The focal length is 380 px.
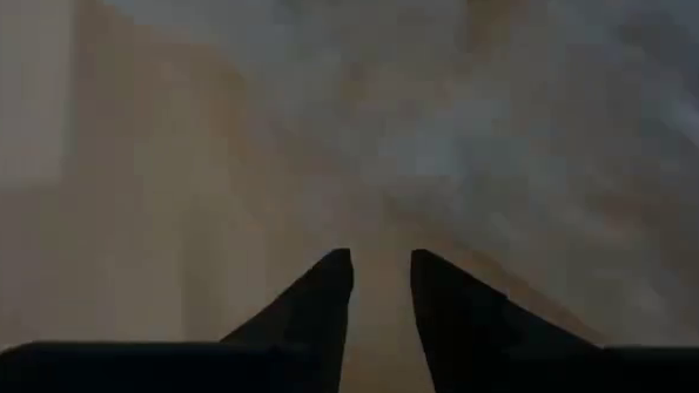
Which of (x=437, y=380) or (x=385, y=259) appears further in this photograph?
(x=385, y=259)

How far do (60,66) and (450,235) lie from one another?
8.19 inches

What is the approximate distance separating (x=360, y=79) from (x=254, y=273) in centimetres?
12.5

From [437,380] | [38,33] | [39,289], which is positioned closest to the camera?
[437,380]

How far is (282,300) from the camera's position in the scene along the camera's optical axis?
71 mm

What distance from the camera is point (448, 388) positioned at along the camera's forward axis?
0.08m

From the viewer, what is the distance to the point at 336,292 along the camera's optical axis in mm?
77

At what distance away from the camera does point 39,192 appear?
0.501 ft

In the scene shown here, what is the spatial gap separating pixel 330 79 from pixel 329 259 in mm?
145

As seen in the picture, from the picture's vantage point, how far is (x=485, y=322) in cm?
6.5

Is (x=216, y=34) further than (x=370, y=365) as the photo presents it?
Yes

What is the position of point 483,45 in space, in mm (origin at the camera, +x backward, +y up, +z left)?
(-242, 96, -84)

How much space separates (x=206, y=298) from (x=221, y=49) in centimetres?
13.6

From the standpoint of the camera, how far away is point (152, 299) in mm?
144

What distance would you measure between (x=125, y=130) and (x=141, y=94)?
2.2 cm

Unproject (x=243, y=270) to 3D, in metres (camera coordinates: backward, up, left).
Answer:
(-0.157, -0.031, 0.044)

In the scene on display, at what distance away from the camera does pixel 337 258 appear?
0.314ft

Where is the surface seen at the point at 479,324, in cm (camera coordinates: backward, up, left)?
(-6.4, -2.2, -2.2)

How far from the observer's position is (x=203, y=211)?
165mm

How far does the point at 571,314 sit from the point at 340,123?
0.484 ft

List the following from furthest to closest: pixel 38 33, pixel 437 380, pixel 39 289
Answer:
pixel 38 33 > pixel 39 289 > pixel 437 380

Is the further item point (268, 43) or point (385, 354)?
point (268, 43)

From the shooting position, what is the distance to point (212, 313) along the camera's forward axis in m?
0.15
